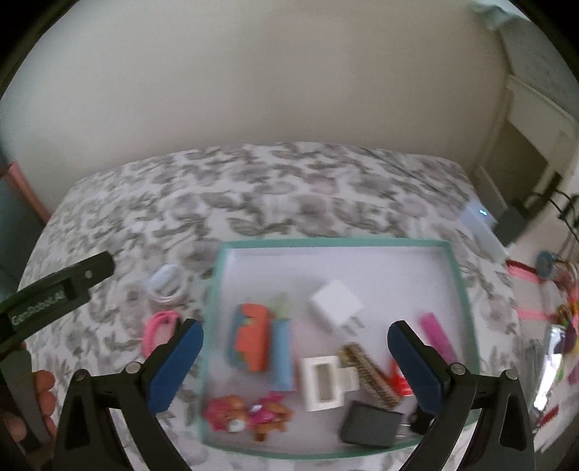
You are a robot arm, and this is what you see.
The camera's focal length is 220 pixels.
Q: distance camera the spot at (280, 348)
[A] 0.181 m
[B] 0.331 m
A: [A] 0.181 m
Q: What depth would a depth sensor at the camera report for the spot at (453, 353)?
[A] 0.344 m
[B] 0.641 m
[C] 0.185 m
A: [C] 0.185 m
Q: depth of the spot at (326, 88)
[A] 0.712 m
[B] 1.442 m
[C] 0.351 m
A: [C] 0.351 m
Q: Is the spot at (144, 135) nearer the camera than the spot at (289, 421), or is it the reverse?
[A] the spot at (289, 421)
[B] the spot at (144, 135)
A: [A] the spot at (289, 421)
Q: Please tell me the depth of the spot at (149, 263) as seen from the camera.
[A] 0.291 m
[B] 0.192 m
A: [A] 0.291 m
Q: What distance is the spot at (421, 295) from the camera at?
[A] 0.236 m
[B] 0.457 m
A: [A] 0.236 m
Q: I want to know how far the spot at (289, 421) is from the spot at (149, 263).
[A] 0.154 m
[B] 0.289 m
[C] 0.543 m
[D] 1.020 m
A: [B] 0.289 m
